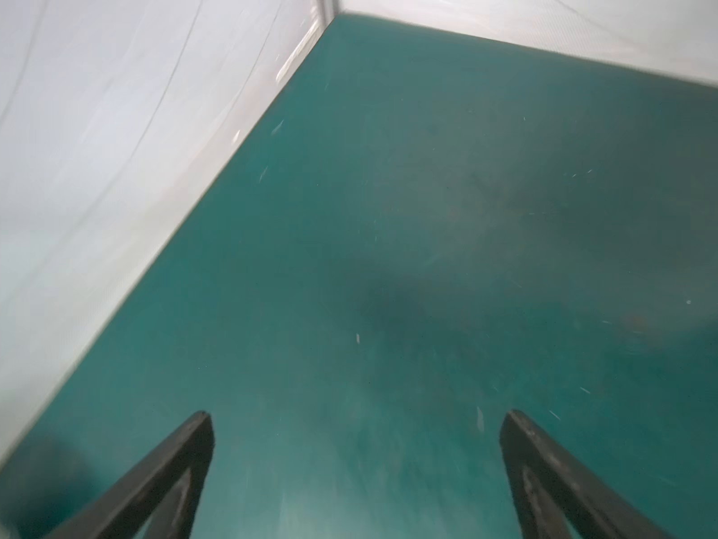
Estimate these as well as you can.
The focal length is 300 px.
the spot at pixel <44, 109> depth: 21.3 cm
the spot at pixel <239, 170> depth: 33.5 cm
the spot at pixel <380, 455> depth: 21.8 cm
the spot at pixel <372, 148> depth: 33.3 cm
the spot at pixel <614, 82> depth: 34.5 cm
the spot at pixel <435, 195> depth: 30.2 cm
